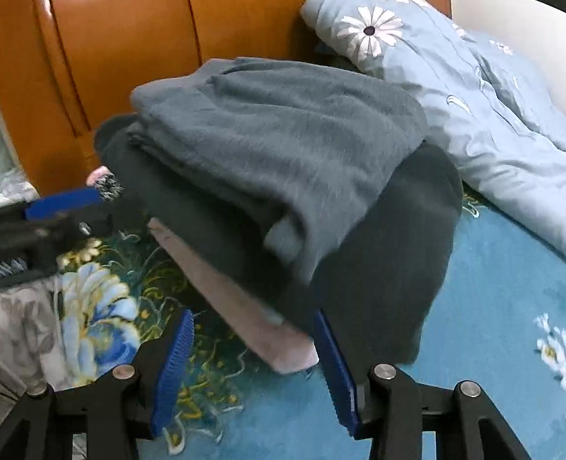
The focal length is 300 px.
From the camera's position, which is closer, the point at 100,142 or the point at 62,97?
the point at 100,142

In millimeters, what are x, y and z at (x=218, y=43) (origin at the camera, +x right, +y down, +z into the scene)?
(-129, -404, 557)

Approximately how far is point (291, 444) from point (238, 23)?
73.2 cm

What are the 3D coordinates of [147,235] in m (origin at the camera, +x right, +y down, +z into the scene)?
(-0.194, 0.007, 0.407)

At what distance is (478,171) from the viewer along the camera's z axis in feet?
1.499

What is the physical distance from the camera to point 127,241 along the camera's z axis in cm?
39.7

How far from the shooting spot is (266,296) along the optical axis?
0.596 feet

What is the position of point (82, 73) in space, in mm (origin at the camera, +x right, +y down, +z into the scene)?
(-355, -292, 408)

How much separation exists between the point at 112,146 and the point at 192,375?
24.7 centimetres

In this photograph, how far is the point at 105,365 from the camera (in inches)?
10.42

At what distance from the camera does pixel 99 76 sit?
43.6 centimetres

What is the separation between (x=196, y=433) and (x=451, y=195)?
298 millimetres

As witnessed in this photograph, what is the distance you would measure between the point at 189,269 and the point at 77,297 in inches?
6.46

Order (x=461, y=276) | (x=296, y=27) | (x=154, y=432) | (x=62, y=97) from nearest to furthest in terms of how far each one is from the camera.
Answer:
(x=154, y=432)
(x=461, y=276)
(x=62, y=97)
(x=296, y=27)

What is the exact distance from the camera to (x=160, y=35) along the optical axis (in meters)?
0.470

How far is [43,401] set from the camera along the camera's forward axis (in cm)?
5.3

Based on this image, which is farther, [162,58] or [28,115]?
[162,58]

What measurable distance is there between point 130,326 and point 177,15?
565 mm

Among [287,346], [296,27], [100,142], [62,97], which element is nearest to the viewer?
[287,346]

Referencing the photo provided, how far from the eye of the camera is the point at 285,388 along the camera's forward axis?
0.259 m

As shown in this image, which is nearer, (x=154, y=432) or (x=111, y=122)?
(x=154, y=432)

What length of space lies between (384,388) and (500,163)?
540 millimetres

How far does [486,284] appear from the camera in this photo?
0.337 m
